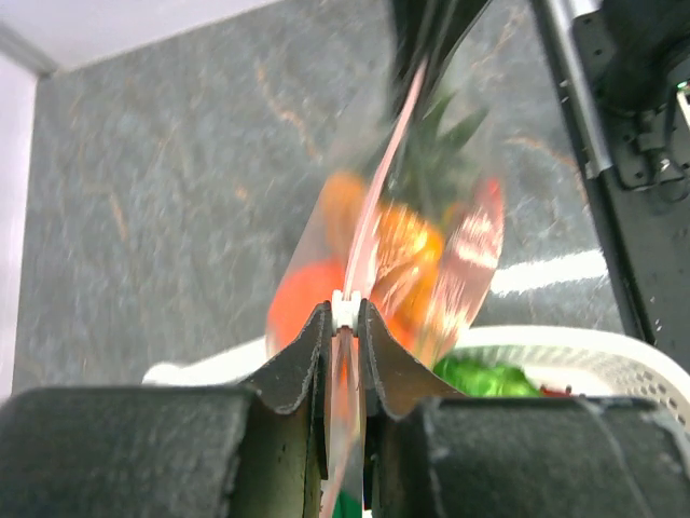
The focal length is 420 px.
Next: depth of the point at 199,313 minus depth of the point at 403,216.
0.308 meters
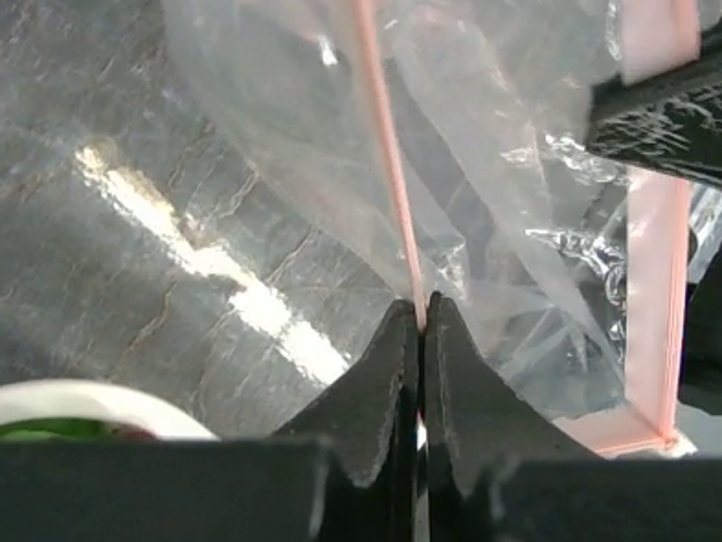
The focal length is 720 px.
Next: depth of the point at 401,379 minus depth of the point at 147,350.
-0.238 meters
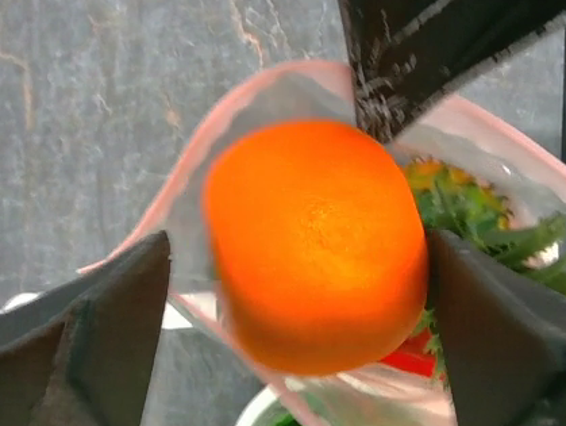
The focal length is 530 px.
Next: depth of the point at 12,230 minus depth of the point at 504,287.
0.459 meters
